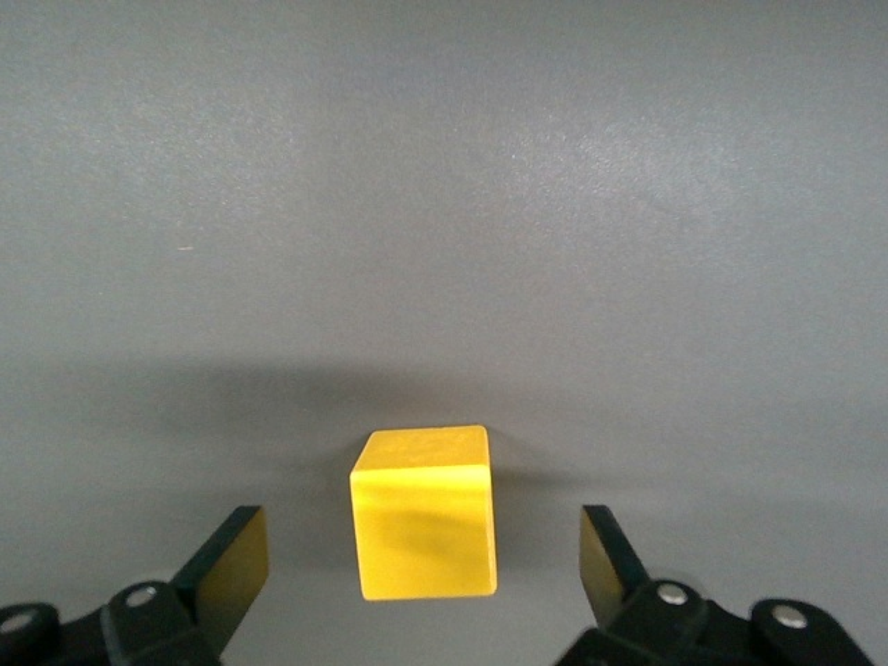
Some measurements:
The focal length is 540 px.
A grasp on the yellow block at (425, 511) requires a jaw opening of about 0.049 metres.
